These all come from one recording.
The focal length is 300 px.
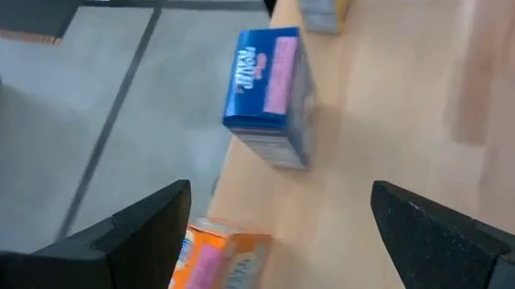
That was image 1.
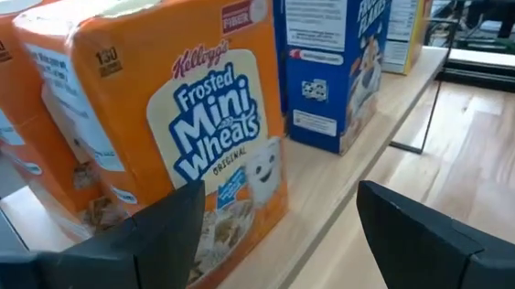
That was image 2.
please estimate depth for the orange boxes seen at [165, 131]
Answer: 9.1 cm
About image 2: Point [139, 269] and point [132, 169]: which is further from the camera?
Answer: Point [132, 169]
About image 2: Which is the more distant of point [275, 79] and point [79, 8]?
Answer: Point [275, 79]
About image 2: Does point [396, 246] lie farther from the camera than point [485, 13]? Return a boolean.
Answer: False
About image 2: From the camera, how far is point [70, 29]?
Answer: 6.7 cm
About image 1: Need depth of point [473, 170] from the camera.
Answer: 36.7 cm
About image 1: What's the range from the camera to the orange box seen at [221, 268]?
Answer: 16.6 cm
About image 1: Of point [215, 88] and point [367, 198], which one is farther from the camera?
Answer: Point [215, 88]
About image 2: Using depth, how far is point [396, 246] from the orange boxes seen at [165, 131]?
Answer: 7.4 cm
